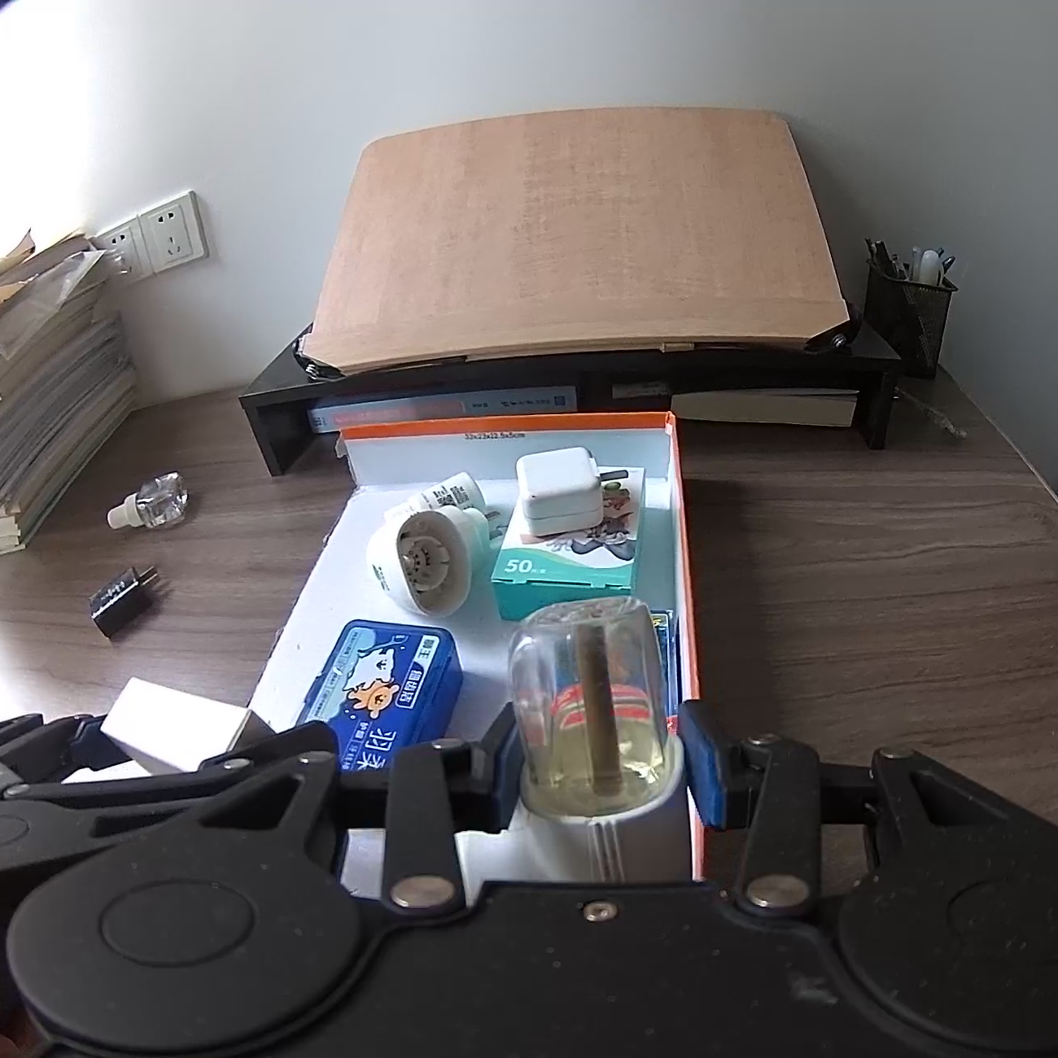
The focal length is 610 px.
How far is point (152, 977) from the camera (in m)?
0.034
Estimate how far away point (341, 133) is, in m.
0.424
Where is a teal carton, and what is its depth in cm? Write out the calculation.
Location: (585, 563)
Opposite edges: (497, 561), (638, 529)
Span in the image = sqrt((638 - 497)^2 + (561 - 529)^2) = 145 px
Actual span ≈ 7.3 cm
Depth = focal length * actual span / span in the image = 610 * 7.3 / 145 = 30.7 cm
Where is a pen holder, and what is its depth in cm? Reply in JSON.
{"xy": [902, 310], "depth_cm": 47.1}
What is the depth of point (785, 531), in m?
0.355
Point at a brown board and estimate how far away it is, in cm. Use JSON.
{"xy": [644, 225], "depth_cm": 39.0}
